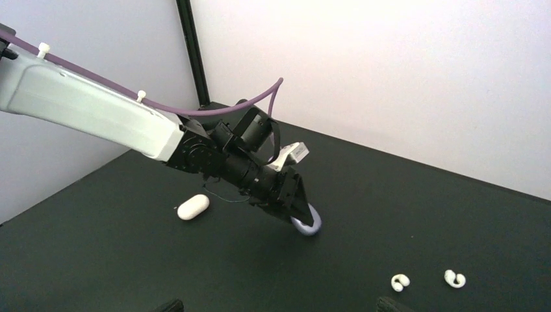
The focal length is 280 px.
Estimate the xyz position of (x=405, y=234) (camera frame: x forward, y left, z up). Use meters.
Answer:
(0.505, -0.241, -0.141)

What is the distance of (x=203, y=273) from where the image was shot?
46.5 centimetres

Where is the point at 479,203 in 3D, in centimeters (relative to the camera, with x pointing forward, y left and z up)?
(55.5, -41.2, -9.2)

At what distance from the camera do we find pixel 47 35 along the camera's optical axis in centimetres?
59.4

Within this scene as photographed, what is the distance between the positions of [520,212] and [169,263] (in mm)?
659

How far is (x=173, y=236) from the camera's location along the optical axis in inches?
20.88

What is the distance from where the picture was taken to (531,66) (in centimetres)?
47.5

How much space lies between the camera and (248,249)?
19.63 inches

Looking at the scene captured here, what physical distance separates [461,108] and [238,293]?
55.6 cm

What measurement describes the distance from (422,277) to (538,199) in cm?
34.8

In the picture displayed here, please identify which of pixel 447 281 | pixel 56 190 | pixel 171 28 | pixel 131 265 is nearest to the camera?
pixel 447 281

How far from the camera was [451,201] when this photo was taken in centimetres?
56.1

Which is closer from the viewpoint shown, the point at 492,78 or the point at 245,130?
the point at 245,130

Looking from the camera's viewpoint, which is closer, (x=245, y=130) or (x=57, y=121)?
(x=57, y=121)

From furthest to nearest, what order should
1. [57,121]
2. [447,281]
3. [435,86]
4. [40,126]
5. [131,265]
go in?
[40,126], [435,86], [131,265], [447,281], [57,121]

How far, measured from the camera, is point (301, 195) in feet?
1.562

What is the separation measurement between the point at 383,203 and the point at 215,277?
1.156 ft

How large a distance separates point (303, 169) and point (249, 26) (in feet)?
1.350

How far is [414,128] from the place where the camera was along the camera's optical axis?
0.649 metres

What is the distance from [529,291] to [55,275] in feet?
2.480

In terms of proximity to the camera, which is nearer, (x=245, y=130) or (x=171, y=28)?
(x=245, y=130)

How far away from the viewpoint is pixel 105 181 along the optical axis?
2.202ft

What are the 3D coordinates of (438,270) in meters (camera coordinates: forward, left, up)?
(0.448, -0.268, -0.183)
